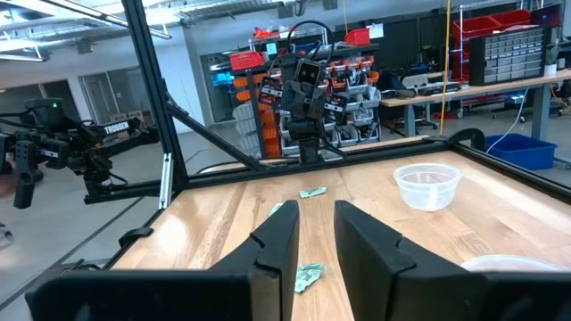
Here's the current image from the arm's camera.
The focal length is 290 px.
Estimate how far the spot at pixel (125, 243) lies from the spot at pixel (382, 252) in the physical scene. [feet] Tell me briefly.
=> Roughly 2 feet in a straight line.
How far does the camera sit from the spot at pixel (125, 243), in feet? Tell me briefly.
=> About 2 feet from the camera.
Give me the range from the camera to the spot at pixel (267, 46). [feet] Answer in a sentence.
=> It's about 10 feet away.
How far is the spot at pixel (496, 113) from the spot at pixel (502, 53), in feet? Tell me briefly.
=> Best guess: 6 feet.
